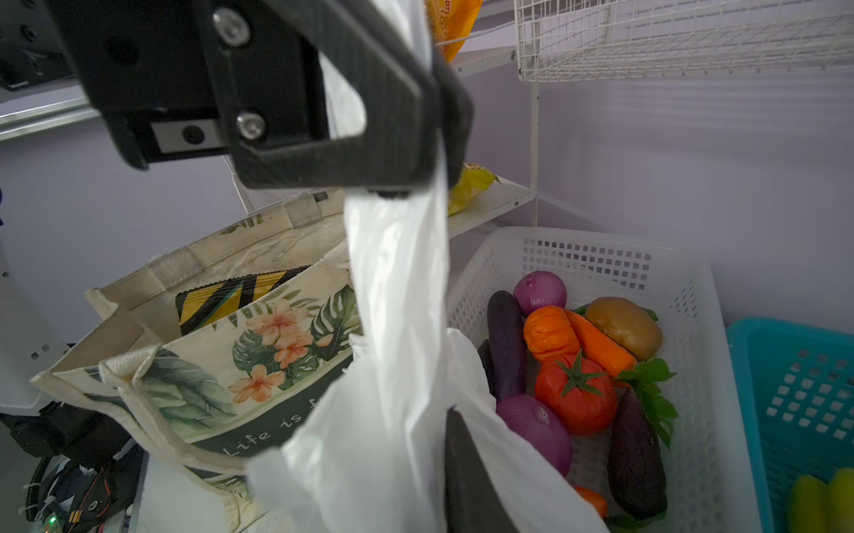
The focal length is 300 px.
- gripper lateral delta to the canvas tote at 259,369: 13.2 cm left
- range to the canvas tote at 259,369: 24.8 cm
